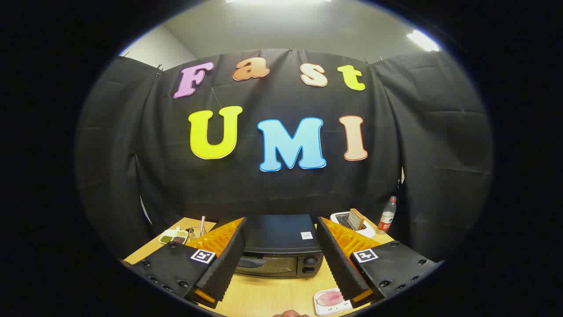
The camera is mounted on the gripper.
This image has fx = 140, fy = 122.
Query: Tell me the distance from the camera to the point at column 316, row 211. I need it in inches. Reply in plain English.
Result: I'd say 29.0 inches.
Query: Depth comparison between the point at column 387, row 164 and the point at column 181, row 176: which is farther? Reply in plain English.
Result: The point at column 387, row 164, I'd say.
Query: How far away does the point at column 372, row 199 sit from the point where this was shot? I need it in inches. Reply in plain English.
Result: Roughly 30.0 inches from the viewpoint.
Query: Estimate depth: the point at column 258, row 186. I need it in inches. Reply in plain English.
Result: It's 27.6 inches away.
